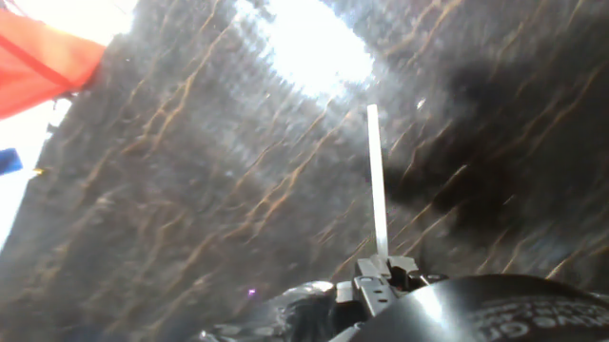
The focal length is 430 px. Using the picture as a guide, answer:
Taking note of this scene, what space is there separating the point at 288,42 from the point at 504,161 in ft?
0.807

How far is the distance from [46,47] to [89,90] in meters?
0.061

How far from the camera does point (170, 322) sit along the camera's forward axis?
526 millimetres

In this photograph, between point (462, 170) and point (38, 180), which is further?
point (38, 180)

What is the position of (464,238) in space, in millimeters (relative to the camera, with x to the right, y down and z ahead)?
(163, 69, 457)

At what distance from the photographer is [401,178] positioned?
44.9cm

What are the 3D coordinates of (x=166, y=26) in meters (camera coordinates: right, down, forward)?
(-0.147, -0.151, 0.440)

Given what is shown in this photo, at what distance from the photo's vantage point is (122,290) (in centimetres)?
52.4

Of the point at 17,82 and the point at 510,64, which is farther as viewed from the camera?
the point at 17,82

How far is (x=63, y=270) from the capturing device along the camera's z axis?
1.732 ft

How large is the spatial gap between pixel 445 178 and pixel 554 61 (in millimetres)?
146

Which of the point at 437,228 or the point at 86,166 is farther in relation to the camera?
the point at 86,166

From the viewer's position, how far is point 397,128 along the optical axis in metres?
0.437

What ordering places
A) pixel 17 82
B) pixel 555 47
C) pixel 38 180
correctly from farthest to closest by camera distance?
1. pixel 38 180
2. pixel 17 82
3. pixel 555 47

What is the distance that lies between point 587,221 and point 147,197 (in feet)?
1.538

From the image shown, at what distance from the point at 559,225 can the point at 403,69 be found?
22.6 centimetres

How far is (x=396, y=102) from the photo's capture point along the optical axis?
43.1cm

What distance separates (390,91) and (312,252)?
0.194 m

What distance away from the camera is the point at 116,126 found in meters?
0.475

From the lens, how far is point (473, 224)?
1.483 feet

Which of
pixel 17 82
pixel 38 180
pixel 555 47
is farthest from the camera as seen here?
pixel 38 180

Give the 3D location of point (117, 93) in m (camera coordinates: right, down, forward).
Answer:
(-0.208, -0.086, 0.465)

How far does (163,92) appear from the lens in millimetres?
459
